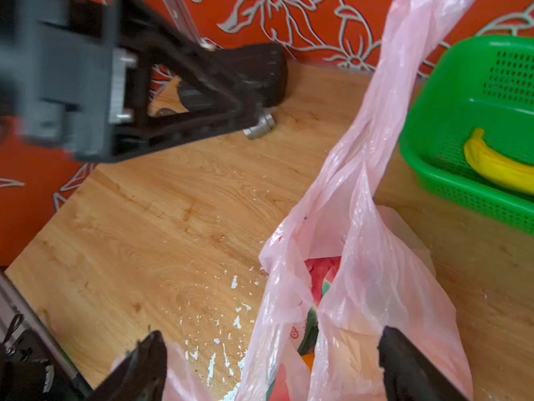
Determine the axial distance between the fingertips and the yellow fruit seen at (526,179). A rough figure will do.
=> Roughly 28 centimeters.
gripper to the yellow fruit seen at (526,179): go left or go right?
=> The yellow fruit seen at (526,179)? right.
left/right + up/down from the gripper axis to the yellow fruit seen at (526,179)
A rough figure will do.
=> Move 34 centimeters to the right and 6 centimeters down.
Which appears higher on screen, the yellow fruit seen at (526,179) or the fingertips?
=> The yellow fruit seen at (526,179) is higher in the photo.
